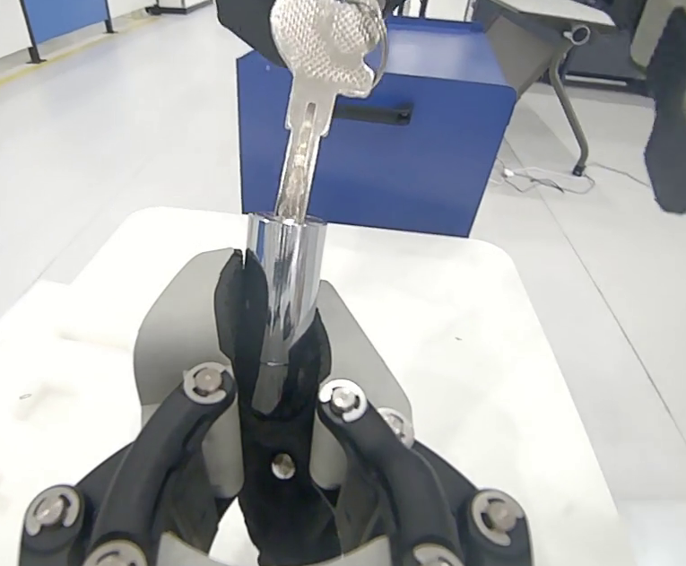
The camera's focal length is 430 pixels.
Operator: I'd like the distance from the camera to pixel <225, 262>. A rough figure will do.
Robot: 11 centimetres.
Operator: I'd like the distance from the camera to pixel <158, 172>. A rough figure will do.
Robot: 208 centimetres.
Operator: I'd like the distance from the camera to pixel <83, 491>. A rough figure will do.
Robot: 7 centimetres.
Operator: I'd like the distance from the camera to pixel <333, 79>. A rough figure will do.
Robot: 10 centimetres.
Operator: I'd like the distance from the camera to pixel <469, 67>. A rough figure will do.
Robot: 71 centimetres.
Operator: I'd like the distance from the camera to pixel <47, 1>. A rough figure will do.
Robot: 356 centimetres.
